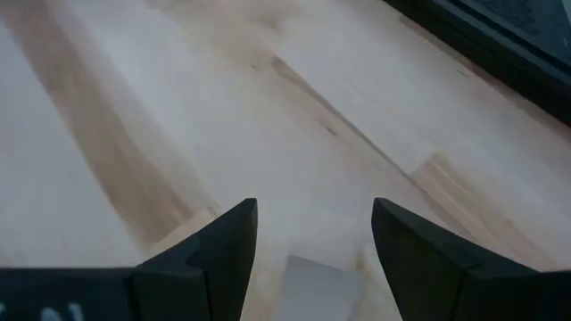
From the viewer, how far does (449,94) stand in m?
0.178

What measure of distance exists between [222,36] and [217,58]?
0.068 feet

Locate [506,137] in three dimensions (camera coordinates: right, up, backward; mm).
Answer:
(124, 14, -165)

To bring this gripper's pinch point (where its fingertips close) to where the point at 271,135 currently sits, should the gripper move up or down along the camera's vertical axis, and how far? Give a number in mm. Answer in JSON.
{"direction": "up", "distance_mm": 34}

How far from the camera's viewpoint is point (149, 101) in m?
0.177

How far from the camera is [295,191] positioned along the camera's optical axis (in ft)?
0.499

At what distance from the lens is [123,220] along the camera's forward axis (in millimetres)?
146

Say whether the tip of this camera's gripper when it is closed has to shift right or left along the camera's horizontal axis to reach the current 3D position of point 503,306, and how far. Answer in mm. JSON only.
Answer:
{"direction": "right", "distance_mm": 26}

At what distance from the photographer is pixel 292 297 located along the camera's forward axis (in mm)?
131

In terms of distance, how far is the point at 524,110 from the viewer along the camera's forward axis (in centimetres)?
17.3

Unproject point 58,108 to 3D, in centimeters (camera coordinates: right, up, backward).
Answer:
(-14.1, 3.3, -17.5)

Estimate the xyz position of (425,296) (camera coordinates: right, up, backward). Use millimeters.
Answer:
(34, -34, -73)

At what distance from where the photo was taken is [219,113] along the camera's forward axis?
0.173 meters

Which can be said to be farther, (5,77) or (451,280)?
(5,77)

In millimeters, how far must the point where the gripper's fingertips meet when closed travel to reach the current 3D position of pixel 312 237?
38

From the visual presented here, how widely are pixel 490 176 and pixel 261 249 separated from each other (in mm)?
127

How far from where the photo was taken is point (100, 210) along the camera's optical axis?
0.486 feet

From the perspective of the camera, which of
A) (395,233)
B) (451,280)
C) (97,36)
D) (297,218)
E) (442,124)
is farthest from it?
(97,36)

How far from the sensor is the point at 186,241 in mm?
71

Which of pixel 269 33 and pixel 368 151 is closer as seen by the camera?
pixel 368 151

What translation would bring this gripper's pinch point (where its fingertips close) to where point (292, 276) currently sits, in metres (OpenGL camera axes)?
(-0.009, -0.035, -0.025)

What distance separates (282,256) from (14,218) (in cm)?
13.8

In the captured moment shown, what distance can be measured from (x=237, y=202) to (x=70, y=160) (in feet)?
0.324

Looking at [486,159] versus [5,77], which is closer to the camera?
[486,159]

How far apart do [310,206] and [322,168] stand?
0.074 ft

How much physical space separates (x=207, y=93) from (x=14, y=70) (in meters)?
0.130

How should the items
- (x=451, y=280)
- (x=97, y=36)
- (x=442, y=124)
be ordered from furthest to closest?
(x=97, y=36) → (x=442, y=124) → (x=451, y=280)
